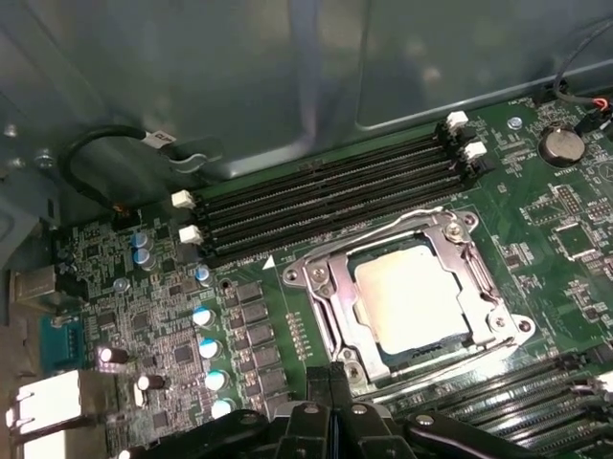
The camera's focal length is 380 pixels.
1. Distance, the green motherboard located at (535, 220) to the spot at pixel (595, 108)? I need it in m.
0.086
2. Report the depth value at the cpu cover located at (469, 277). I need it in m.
0.175
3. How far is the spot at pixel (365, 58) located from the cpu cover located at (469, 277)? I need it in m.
0.109
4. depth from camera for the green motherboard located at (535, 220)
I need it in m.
0.192
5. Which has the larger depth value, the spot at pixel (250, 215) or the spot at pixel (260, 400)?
spot at pixel (250, 215)
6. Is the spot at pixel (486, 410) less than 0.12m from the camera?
nope
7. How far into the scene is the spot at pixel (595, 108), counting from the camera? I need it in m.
0.216
